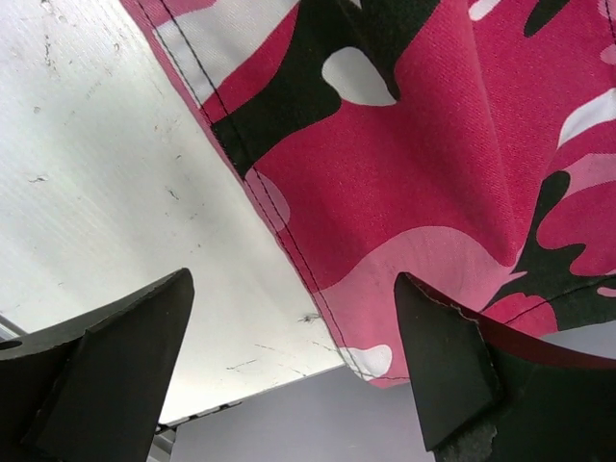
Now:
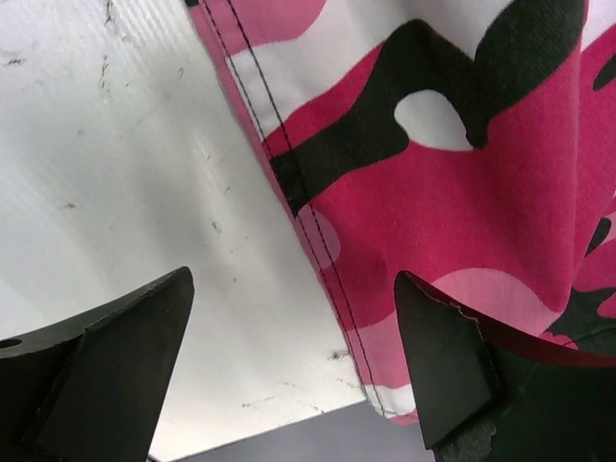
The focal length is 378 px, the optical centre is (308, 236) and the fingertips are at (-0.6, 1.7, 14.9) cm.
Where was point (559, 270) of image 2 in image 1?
[498, 221]
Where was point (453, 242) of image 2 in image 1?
[401, 200]
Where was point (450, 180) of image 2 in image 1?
[387, 137]
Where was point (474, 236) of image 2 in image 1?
[419, 192]
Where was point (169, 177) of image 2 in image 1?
[123, 148]
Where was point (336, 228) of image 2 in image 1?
[281, 190]
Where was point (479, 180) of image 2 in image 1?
[411, 134]
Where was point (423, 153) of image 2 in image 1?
[357, 111]
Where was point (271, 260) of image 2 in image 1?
[229, 225]
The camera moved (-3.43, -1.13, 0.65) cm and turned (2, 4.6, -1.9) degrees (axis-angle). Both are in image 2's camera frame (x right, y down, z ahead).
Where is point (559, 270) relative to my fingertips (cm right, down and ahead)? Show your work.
Same point in image 1: (498, 221)
Lens distortion: small
With the camera's turn undone = (498, 221) rotated by (-2, -4.6, 1.9) degrees = (461, 240)
Disparity in x = 461 - 559 = -98 px
Pixels from centre = 461 - 308 = 153 px
Depth = (focal length * move right - pixels from centre * move ahead) / disparity = (378 * (-3.43) - 153 * 0.65) / (-98) = (-1296.54 - 99.45) / (-98) = -1395.99 / (-98) = 14.2 cm
Right of the camera = (x - centre x) * depth / focal length = (559 - 308) * 14.2 / 378 = 9.4 cm
Down from the camera = (y - centre y) * depth / focal length = (270 - 236) * 14.2 / 378 = 1.3 cm
Offset = (right, down, depth) - fingertips = (9.4, 1.3, 14.2) - (-0.6, 1.7, 14.9) = (10.0, -0.4, -0.7) cm
Would closing now pinch that exact spot? no
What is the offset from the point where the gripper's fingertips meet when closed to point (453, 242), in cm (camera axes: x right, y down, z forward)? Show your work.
Same point in image 1: (401, 200)
Lens distortion: small
With the camera's turn undone = (401, 200) rotated by (-2, -4.6, 1.9) degrees = (370, 216)
Disparity in x = 370 - 453 = -83 px
Pixels from centre = 370 - 308 = 62 px
Depth = (focal length * move right - pixels from centre * move ahead) / disparity = (378 * (-3.43) - 62 * 0.65) / (-83) = (-1296.54 - 40.3) / (-83) = -1336.84 / (-83) = 16.1 cm
Right of the camera = (x - centre x) * depth / focal length = (453 - 308) * 16.1 / 378 = 6.2 cm
Down from the camera = (y - centre y) * depth / focal length = (242 - 236) * 16.1 / 378 = 0.3 cm
Offset = (right, down, depth) - fingertips = (6.2, 0.3, 16.1) - (-0.6, 1.7, 14.9) = (6.8, -1.4, 1.2) cm
Would closing now pinch that exact spot? no
